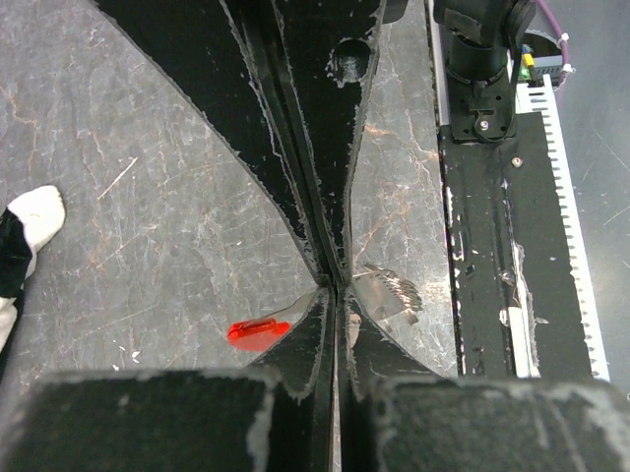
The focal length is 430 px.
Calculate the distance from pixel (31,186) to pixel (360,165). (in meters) It comes to 0.422 m.
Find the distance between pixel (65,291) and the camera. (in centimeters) 50.2 cm, roughly.
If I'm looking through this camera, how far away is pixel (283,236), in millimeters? Depth: 471 mm.
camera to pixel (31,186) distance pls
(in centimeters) About 56.3 cm from the camera.
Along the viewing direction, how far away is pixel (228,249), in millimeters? It's 479 mm away.
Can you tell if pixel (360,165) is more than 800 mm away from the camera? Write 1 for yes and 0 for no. 0
